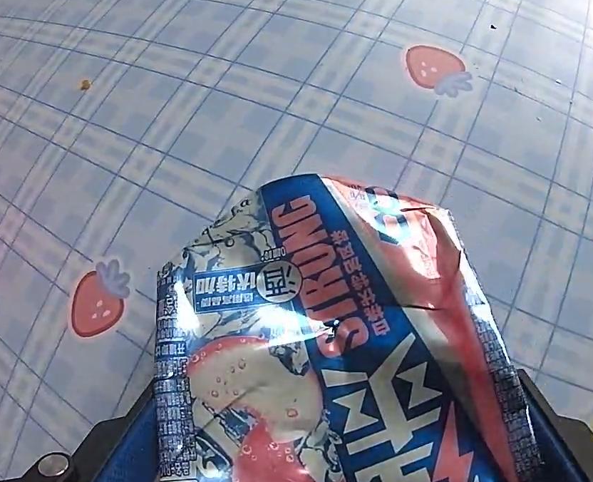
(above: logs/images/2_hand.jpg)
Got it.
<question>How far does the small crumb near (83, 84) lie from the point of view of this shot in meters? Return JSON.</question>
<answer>{"result_m": 0.194}</answer>
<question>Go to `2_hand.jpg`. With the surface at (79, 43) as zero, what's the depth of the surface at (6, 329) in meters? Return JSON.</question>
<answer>{"result_m": -0.053}</answer>
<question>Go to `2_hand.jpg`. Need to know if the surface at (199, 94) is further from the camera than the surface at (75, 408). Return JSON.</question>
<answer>{"result": true}</answer>
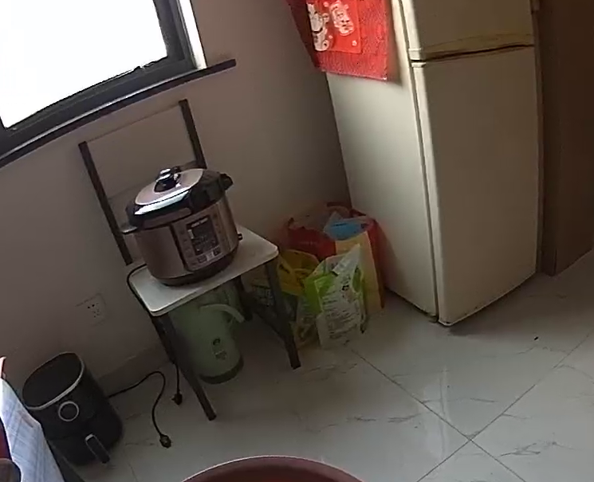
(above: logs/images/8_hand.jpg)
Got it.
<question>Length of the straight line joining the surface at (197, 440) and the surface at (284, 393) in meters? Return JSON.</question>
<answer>{"result_m": 0.305}</answer>
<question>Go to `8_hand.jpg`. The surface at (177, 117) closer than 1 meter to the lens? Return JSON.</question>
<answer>{"result": false}</answer>
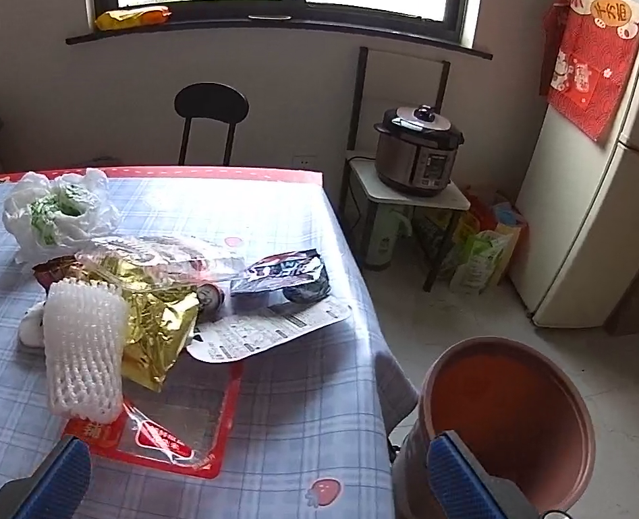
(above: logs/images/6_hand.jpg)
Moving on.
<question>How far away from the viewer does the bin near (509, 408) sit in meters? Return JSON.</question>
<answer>{"result_m": 0.553}</answer>
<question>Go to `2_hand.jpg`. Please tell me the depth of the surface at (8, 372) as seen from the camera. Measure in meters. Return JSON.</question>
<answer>{"result_m": 0.149}</answer>
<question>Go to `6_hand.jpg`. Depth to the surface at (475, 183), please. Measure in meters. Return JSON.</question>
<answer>{"result_m": 1.826}</answer>
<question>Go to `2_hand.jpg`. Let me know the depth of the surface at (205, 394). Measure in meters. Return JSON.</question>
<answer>{"result_m": 0.095}</answer>
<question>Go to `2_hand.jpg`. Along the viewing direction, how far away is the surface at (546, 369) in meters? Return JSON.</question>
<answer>{"result_m": 0.120}</answer>
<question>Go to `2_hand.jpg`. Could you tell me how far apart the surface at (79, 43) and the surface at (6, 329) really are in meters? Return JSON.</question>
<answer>{"result_m": 0.157}</answer>
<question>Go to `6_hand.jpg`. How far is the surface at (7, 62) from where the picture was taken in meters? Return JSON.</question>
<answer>{"result_m": 1.104}</answer>
